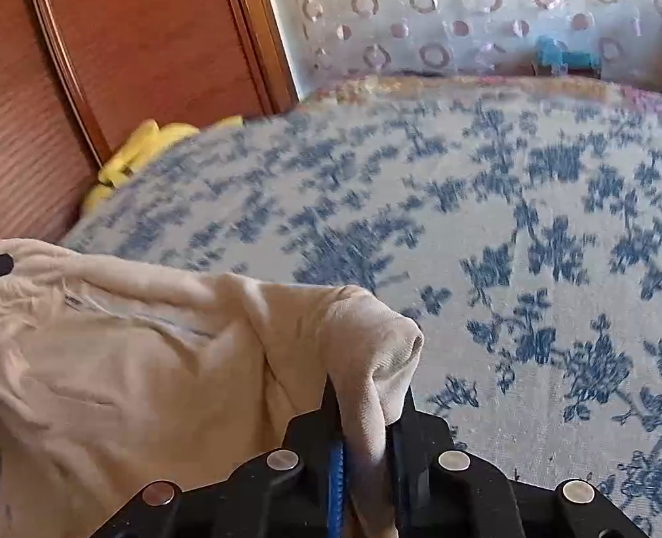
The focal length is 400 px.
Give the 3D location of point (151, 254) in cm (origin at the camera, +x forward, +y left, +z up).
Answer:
(33.5, 15.9, 1.3)

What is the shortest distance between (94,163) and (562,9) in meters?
1.987

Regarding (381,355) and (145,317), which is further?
(145,317)

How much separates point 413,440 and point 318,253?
0.191 metres

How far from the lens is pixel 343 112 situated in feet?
1.502

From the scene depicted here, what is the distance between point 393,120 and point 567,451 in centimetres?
35.8

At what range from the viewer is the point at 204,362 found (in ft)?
0.589

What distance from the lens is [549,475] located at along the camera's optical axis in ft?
0.397

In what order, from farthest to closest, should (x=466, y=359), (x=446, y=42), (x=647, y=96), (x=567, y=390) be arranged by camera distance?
(x=446, y=42), (x=647, y=96), (x=466, y=359), (x=567, y=390)

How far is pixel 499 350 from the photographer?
17.2 centimetres

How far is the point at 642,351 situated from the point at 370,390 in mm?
142

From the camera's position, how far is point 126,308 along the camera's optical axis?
227 mm

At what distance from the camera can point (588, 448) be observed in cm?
12.3

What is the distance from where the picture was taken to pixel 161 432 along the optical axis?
0.157 m

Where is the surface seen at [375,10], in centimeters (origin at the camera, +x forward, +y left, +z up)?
(181.9, -20.3, 135.4)

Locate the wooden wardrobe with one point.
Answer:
(42, 30)

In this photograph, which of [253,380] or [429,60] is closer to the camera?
[253,380]

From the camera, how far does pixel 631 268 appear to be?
0.178m
